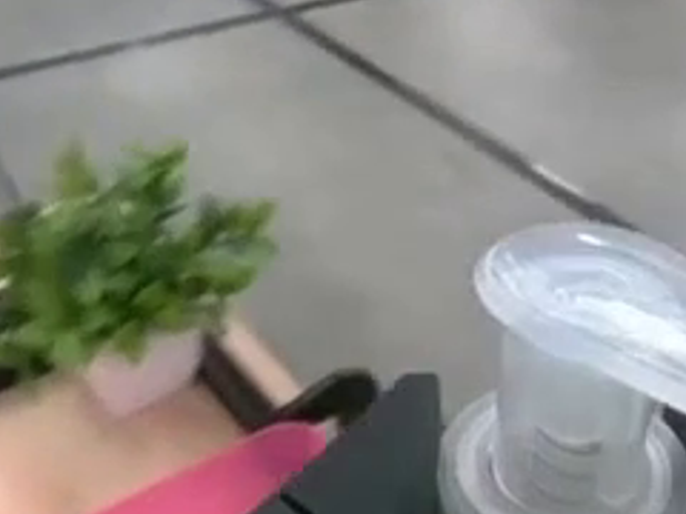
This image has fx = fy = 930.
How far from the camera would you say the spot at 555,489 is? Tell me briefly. Estimated at 3.3 inches.
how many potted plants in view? just one
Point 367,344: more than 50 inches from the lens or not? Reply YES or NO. YES
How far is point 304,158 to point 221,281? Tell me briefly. roughly 78.1 inches
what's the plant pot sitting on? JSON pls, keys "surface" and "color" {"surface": "flat, smooth-looking surface with a dark strip near its edge", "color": "light tan"}
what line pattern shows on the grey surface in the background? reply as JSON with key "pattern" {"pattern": "dark lines crossing, like joints between large tiles"}
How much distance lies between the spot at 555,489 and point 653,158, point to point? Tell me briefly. About 98.2 inches apart.
